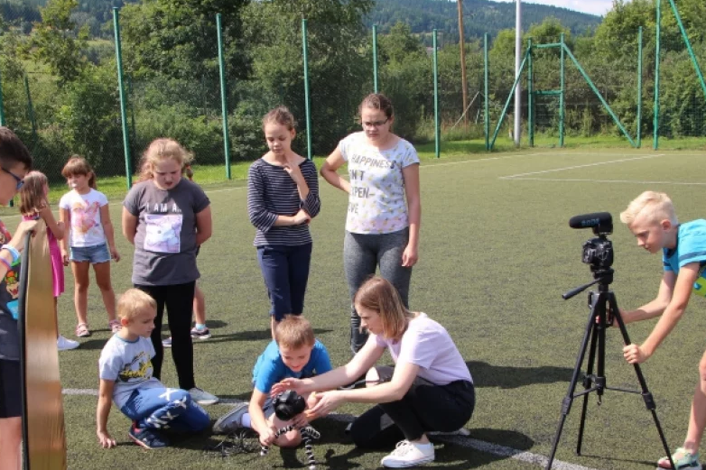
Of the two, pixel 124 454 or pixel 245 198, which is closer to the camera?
pixel 124 454

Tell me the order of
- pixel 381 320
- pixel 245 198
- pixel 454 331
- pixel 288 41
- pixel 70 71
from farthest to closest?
pixel 70 71 → pixel 288 41 → pixel 245 198 → pixel 454 331 → pixel 381 320

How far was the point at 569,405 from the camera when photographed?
3729 millimetres

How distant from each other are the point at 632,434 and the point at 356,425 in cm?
154

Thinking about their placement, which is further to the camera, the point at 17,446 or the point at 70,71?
the point at 70,71

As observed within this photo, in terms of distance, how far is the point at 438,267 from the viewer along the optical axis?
950 centimetres

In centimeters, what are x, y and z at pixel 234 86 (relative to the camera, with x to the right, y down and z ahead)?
(-370, -463, 2597)

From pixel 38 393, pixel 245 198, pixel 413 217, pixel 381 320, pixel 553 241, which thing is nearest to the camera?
pixel 38 393

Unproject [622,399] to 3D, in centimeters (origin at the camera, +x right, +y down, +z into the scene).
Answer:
(168, 103, 515)

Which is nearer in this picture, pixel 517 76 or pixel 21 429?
pixel 21 429

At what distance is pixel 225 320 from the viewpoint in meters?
7.40

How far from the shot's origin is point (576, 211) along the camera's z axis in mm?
14167

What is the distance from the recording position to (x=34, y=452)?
3.00 m

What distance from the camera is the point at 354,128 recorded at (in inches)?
1100

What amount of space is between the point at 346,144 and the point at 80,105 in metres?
17.1

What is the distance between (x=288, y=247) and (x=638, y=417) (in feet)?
8.05

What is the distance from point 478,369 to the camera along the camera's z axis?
19.0ft

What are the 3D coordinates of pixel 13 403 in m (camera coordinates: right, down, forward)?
(-1.39, 0.69, 3.32)

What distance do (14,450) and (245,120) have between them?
75.0 ft

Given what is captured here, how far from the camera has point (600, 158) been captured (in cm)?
2657

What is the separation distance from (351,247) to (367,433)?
5.13ft

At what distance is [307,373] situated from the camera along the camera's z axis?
4.70m

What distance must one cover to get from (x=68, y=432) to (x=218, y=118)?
20263 mm
